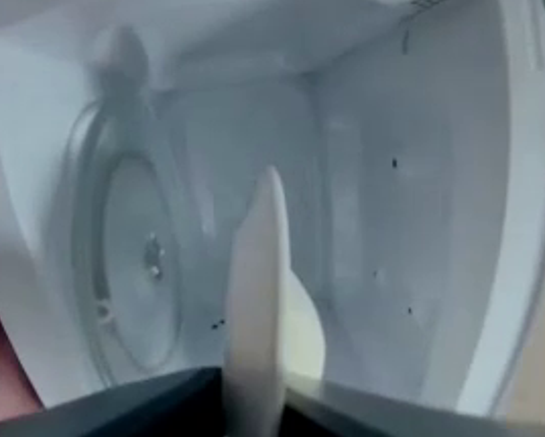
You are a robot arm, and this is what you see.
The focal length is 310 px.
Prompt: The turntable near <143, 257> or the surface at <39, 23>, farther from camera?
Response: the turntable near <143, 257>

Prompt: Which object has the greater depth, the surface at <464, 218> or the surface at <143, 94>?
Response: the surface at <143, 94>

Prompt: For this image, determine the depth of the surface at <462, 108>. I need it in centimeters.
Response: 12.4 centimeters

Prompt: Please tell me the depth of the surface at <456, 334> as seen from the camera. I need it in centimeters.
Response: 14.8 centimeters

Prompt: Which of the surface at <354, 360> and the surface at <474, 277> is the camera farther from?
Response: the surface at <354, 360>

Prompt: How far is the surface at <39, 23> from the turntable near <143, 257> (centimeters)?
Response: 16.7 centimeters

